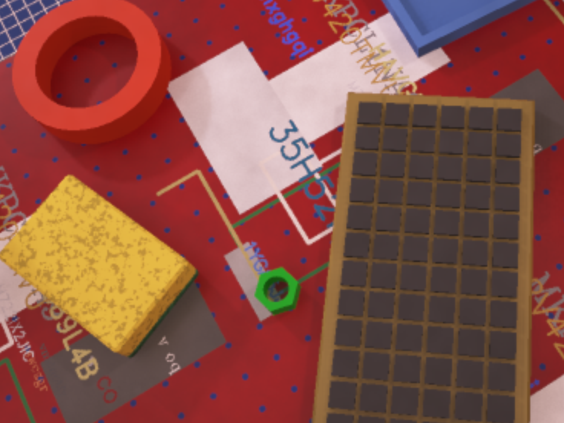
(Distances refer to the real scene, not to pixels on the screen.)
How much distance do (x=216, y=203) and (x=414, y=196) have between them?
5.45 inches

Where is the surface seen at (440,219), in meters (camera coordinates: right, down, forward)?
(0.103, 0.006, 0.491)

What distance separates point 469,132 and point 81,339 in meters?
0.293

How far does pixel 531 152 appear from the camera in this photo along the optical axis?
498 mm

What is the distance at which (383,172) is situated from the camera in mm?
509

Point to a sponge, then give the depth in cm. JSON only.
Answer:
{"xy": [98, 265], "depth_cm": 50.9}

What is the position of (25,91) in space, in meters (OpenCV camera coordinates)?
(-0.183, -0.086, 0.569)

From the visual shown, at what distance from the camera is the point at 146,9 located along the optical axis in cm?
60.5

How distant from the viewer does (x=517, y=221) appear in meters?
0.482

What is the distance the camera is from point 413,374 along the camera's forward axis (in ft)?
1.520

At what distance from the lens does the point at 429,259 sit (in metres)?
0.487

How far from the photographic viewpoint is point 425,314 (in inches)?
18.76

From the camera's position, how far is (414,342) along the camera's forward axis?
469 mm

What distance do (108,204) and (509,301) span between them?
26.9 cm

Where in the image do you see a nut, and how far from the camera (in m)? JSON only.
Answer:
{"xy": [268, 281], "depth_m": 0.506}
